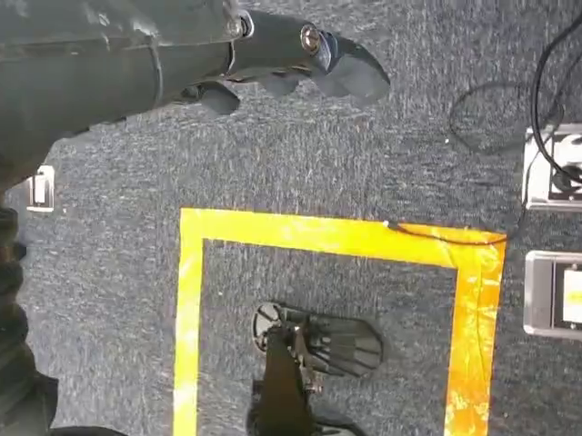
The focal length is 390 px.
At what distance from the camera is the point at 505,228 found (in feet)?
1.697

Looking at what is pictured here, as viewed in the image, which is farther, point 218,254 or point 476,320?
point 218,254

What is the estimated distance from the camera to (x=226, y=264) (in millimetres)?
727

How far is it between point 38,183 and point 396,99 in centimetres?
88.9

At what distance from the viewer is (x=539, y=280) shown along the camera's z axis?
498 mm

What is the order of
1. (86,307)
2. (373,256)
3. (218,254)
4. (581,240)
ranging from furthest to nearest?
(86,307)
(218,254)
(373,256)
(581,240)

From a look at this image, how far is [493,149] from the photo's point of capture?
0.519 metres

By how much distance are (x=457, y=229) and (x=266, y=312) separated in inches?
13.29

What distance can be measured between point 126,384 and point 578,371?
0.851 m

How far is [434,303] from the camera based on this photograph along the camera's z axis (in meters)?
0.562

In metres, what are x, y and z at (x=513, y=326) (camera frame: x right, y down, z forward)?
(0.299, 0.146, 0.516)

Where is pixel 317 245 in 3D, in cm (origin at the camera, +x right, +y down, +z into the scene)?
(4.4, 4.5, 63.7)

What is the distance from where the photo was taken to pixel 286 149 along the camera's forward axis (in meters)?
0.655

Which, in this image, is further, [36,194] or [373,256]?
[36,194]

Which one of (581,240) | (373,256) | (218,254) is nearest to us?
(581,240)

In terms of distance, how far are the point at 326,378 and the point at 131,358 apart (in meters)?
0.473

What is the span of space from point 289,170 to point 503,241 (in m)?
0.337

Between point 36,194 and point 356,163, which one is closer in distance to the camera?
point 356,163

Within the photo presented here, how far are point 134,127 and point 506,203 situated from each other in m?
0.707

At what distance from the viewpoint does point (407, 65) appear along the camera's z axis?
1.843 feet

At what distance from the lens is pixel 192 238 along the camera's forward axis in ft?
2.500

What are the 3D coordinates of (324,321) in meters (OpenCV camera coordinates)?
(0.054, 0.167, 0.628)

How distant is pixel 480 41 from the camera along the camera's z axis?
20.48 inches
